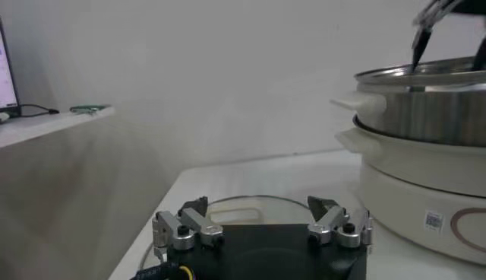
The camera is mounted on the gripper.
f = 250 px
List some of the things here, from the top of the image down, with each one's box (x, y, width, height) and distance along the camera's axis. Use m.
computer monitor: [0, 19, 21, 97]; 0.611 m
stainless steel steamer pot: [332, 57, 154, 90]; 0.249 m
white electric cooker: [333, 58, 153, 207]; 0.273 m
white shelf: [0, 107, 115, 41]; 0.373 m

